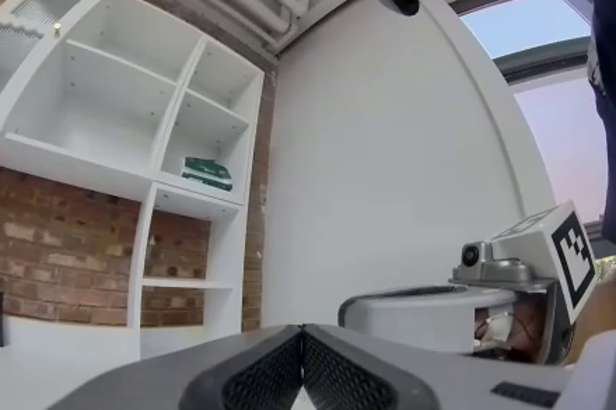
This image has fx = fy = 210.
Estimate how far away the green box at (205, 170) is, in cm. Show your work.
Real size ≈ 15.5 cm
Edge pixels: (184, 165), (231, 178)
Apparent size = √((231 − 184)² + (178 − 165)²) = 49 px
Depth = focal length × real size / apparent size = 210 × 15.5 / 49 = 66.4 cm
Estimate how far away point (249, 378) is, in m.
0.062
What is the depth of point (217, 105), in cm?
67.5
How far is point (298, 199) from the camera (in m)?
1.014
